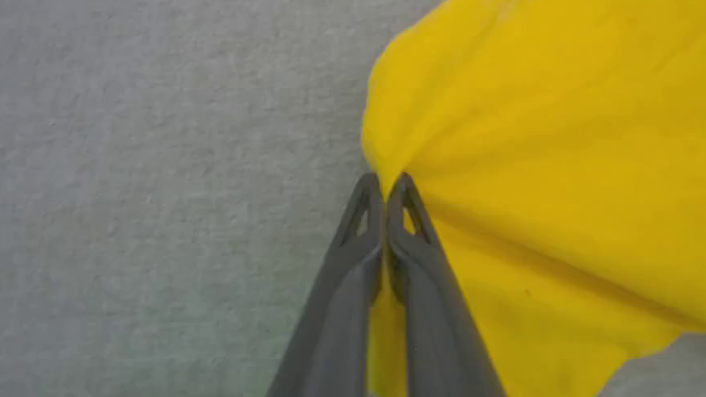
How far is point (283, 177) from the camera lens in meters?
0.12

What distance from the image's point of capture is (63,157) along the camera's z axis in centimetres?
13.7

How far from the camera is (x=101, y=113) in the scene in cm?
13.8

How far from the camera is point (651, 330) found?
104mm

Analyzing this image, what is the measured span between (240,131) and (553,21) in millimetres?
104

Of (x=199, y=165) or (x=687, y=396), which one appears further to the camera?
(x=199, y=165)

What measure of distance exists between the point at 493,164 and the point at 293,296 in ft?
0.23

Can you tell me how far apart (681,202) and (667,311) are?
32 mm

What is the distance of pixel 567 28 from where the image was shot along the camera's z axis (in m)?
0.11

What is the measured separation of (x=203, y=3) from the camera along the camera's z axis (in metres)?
0.14

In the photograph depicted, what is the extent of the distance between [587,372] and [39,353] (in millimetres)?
159

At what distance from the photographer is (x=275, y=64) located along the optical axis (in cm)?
12.9

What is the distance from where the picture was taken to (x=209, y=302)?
118mm

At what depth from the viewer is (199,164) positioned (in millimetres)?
126

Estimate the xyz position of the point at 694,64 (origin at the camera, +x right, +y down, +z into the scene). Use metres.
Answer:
(0.109, -0.042, 0.114)

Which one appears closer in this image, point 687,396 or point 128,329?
point 687,396

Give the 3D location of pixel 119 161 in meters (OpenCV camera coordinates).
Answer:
(-0.077, -0.012, 0.132)

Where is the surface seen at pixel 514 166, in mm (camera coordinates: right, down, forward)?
(48, -10, 113)

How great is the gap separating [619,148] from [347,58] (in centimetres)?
8.9

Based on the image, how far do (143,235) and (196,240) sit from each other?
0.02 m
